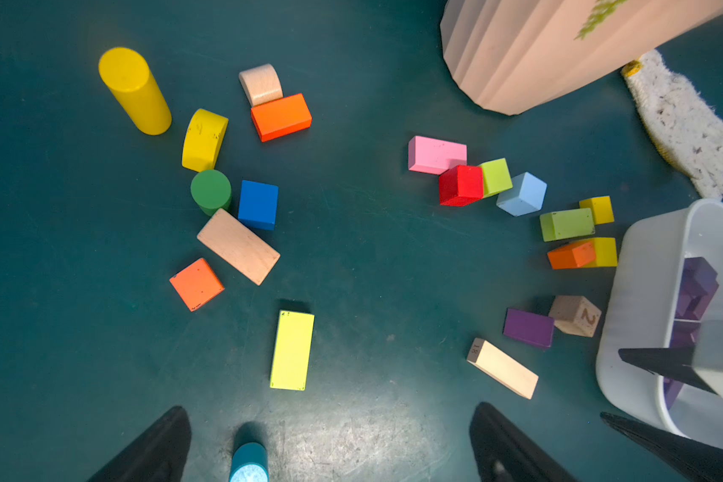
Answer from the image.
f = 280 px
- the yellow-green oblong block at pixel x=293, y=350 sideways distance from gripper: 0.03m to the left
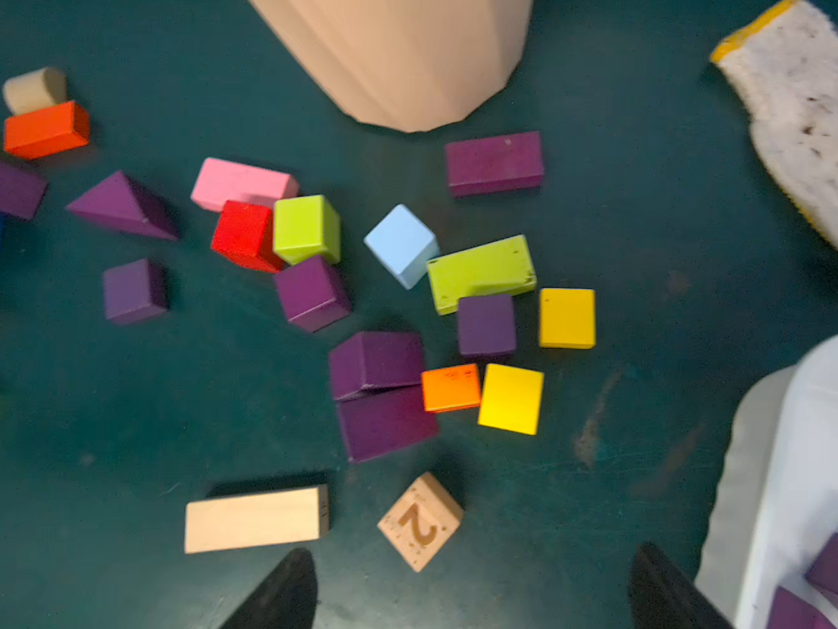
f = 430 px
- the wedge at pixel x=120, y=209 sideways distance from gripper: 0.22m to the left
